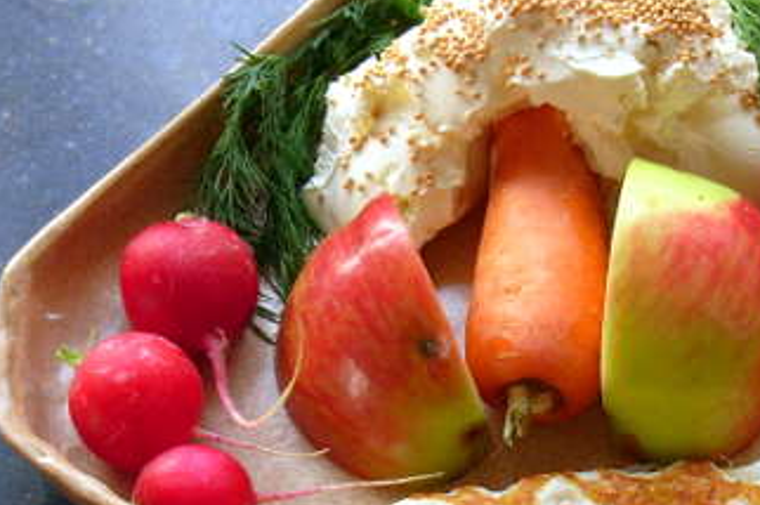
Query: How far back from the lens is the orange carrot at (539, 274)? No need to be exact.
Result: Roughly 0.51 metres from the viewpoint.
Query: In this image, is the orange carrot at (539, 274) narrower than 0.06 metres?
Result: Yes.
